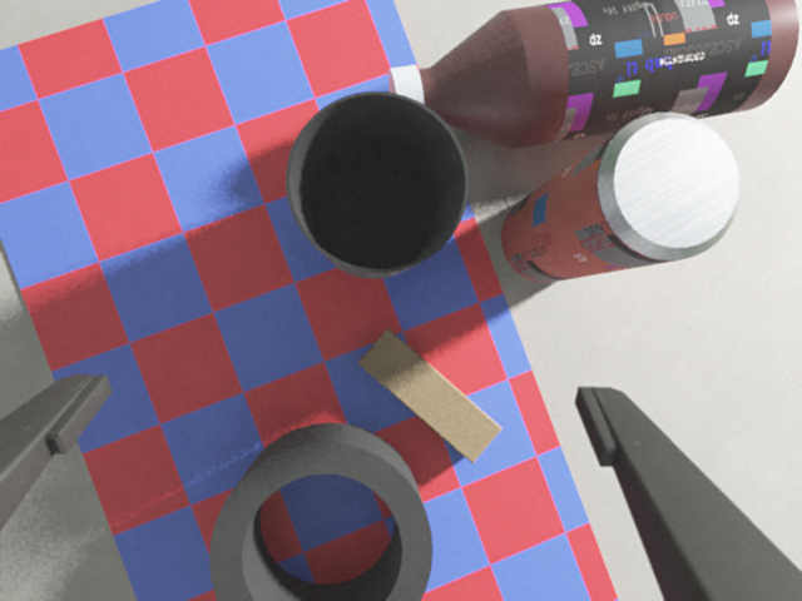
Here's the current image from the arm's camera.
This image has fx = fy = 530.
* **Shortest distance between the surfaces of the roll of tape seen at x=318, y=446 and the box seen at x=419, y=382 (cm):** 2.4 cm
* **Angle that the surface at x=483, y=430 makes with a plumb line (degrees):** 90 deg
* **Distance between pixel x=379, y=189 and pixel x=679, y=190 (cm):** 16.1 cm
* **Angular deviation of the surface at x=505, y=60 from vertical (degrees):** 62 deg
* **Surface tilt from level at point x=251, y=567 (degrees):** 90 deg
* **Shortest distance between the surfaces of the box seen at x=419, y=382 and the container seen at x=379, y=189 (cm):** 2.8 cm
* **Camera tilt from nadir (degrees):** 5 deg
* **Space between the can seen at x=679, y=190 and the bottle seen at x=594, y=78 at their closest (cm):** 2.1 cm
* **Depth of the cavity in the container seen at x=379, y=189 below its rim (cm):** 7.8 cm
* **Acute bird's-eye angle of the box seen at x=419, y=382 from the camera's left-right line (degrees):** 41 deg
